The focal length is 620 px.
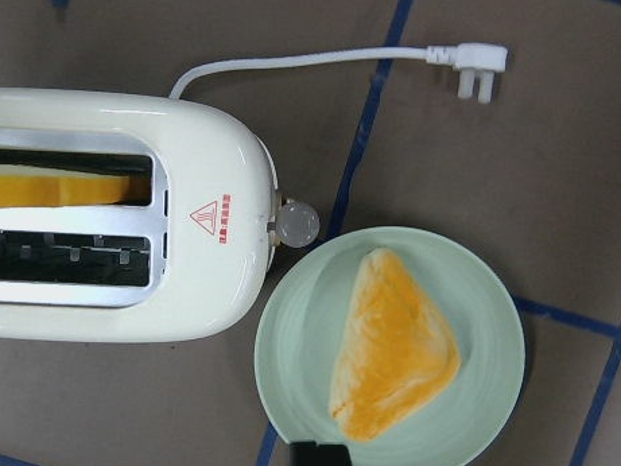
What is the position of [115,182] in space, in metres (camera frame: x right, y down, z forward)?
(-0.099, -0.026, 0.313)

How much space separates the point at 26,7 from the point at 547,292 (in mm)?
447

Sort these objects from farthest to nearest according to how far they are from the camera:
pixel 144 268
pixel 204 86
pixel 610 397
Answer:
pixel 610 397, pixel 204 86, pixel 144 268

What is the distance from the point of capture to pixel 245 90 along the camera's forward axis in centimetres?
46.5

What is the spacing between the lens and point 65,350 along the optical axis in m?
0.47

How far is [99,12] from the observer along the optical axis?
17.96 inches

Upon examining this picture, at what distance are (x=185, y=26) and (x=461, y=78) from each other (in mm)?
206

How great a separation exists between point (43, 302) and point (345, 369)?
21.9 centimetres

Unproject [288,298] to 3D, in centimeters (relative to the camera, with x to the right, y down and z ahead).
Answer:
(-1.6, 4.9, 46.9)

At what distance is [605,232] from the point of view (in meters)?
0.48

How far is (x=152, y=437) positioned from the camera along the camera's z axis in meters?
0.48

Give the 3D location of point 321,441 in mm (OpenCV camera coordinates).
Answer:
(8, 165, 490)

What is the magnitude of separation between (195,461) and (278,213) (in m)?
0.25

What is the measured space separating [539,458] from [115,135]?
405mm

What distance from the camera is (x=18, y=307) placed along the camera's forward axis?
316 mm

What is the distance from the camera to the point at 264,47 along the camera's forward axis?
463mm

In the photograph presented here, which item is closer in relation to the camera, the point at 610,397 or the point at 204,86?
the point at 204,86

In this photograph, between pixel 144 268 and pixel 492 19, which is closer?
pixel 144 268

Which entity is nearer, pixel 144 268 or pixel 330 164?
pixel 144 268

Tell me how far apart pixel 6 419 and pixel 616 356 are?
0.48 meters

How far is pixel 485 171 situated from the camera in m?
0.48

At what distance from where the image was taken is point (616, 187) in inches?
18.99

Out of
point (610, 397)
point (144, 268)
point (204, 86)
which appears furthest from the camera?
point (610, 397)
